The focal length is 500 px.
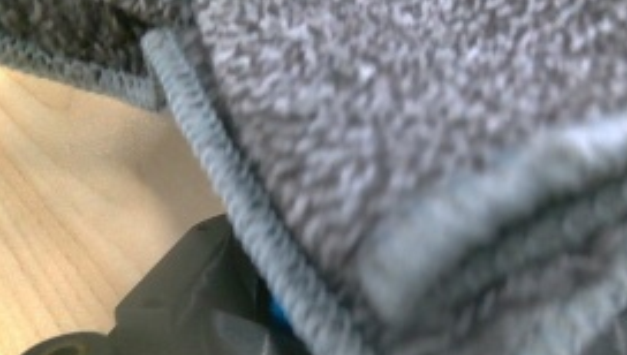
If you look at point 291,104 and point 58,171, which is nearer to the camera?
point 291,104

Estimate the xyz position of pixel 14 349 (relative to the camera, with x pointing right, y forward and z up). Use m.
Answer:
(-0.061, 0.109, -0.036)

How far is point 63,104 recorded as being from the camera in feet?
0.485

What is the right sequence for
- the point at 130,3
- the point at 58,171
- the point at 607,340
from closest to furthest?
1. the point at 607,340
2. the point at 130,3
3. the point at 58,171

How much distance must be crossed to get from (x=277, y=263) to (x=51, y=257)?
0.257 feet

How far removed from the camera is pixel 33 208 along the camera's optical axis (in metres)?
0.129

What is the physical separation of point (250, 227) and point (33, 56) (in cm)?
5.7

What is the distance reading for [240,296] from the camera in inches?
2.96

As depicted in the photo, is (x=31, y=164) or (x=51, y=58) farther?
(x=31, y=164)

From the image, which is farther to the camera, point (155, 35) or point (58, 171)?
point (58, 171)

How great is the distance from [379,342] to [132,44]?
6.6cm

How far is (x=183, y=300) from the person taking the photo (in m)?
0.063

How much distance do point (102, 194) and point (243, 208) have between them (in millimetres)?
74

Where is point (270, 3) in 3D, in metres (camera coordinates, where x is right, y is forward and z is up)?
(-0.006, 0.083, 0.027)

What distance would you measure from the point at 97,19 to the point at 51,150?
6.1 cm

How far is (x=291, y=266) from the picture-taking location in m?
0.064

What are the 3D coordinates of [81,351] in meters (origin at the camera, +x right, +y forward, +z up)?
(-0.025, 0.057, -0.019)

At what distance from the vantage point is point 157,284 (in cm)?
6.6

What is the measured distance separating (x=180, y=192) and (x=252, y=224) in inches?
2.52

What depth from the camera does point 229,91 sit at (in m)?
0.074

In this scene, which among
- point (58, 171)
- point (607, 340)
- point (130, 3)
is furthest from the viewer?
point (58, 171)

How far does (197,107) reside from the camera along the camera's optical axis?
0.249ft

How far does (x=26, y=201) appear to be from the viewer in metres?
0.130
